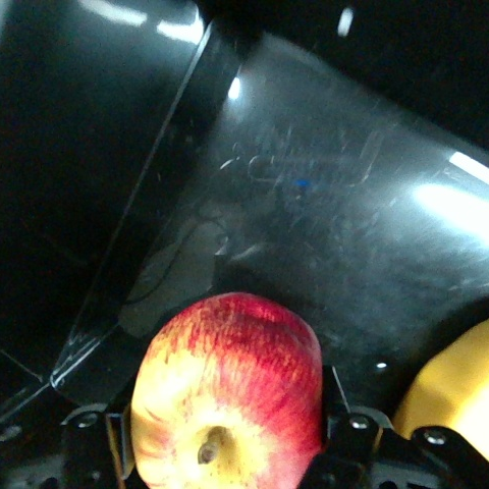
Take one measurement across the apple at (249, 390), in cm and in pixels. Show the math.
Real size ≈ 6.0 cm
Opposite edges: (134, 390), (321, 390)
Size in pixels = 321 - 134 = 187 px
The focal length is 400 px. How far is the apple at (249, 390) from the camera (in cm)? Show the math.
Distance = focal length * real size / size in pixels = 400 * 6.0 / 187 = 12.8 cm
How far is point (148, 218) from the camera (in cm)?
19.6
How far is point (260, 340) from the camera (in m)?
0.129
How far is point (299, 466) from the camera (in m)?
0.121
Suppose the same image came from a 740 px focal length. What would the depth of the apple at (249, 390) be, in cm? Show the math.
Distance = focal length * real size / size in pixels = 740 * 6.0 / 187 = 23.7 cm
